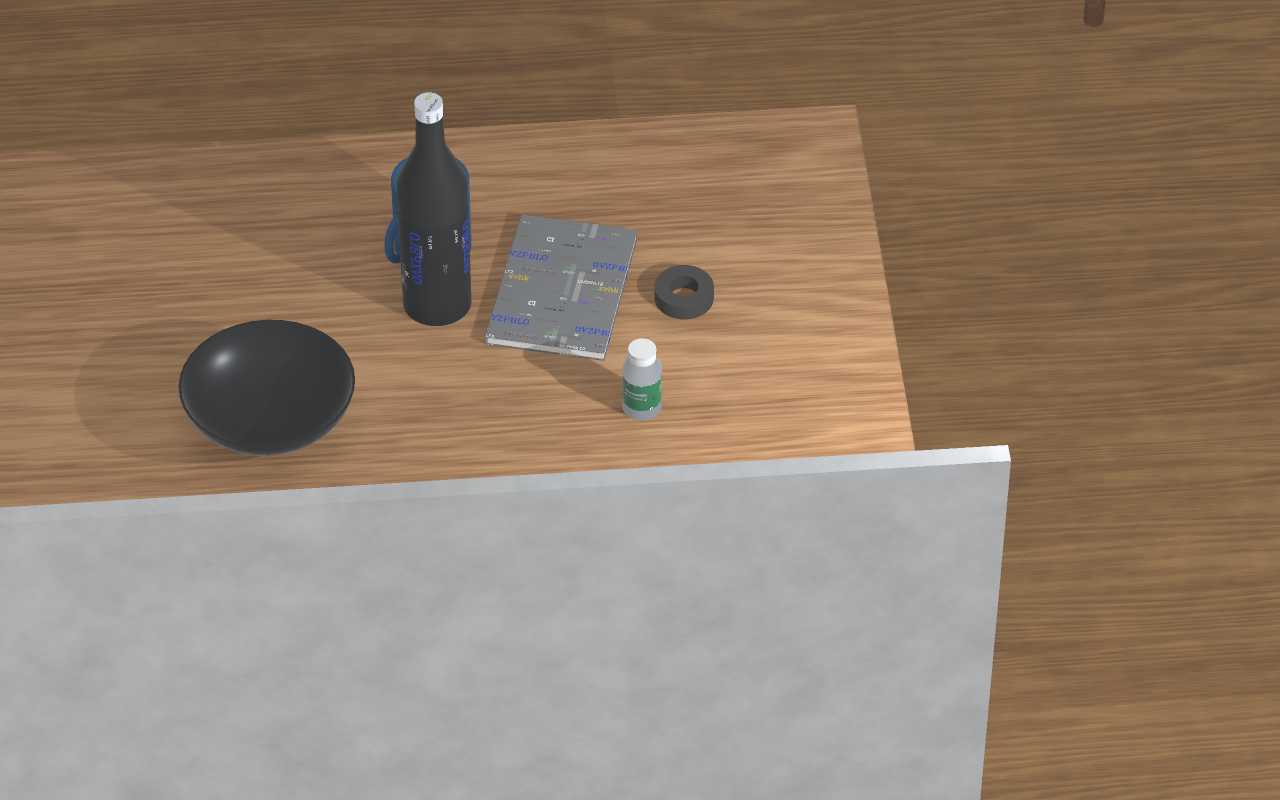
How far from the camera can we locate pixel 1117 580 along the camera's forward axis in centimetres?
563.5

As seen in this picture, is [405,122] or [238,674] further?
[405,122]

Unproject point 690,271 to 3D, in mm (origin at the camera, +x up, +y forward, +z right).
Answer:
(142, 5032, 56)

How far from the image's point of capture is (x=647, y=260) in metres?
5.071

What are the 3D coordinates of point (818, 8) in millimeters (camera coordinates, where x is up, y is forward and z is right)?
(548, 6360, 250)

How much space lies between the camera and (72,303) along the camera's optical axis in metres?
5.023

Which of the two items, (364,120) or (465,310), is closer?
(465,310)

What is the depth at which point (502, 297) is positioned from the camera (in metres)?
5.013

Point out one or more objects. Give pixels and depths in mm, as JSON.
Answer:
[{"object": "bowl", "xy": [267, 386], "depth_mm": 4932}, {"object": "bottle", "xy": [642, 381], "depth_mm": 4859}]

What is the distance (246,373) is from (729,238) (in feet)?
1.876

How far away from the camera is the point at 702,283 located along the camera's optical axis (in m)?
5.020

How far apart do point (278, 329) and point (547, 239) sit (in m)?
0.337

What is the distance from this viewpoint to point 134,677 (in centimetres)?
434.3

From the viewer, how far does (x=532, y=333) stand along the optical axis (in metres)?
4.976

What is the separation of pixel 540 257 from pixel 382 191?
0.710 feet

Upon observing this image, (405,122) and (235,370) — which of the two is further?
(405,122)

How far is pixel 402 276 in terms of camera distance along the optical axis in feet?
16.343

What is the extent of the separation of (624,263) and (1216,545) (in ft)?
3.354
